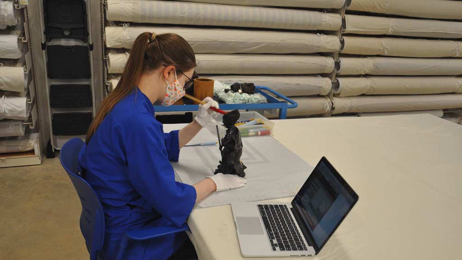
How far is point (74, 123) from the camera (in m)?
3.46
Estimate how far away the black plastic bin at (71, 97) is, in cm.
336.5
